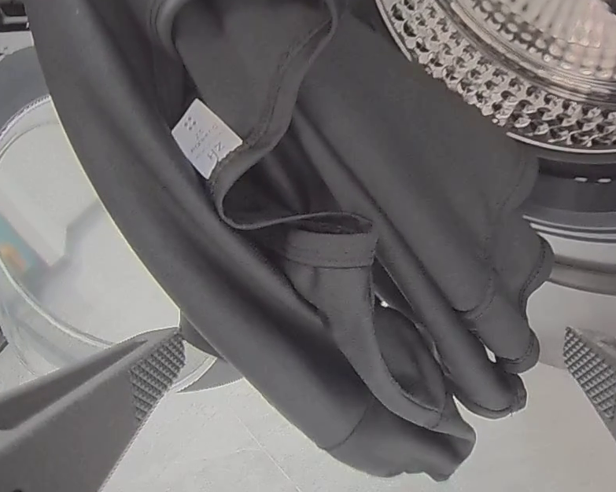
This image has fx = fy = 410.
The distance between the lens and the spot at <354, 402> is seventeen centimetres.
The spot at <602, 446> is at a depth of forty-one centimetres.
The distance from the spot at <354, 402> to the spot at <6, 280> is forty-one centimetres.
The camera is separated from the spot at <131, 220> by fourteen centimetres.
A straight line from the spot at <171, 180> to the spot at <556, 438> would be fifty-three centimetres long.
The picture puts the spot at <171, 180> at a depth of fourteen centimetres.
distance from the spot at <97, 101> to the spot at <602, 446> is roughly fifty-eight centimetres
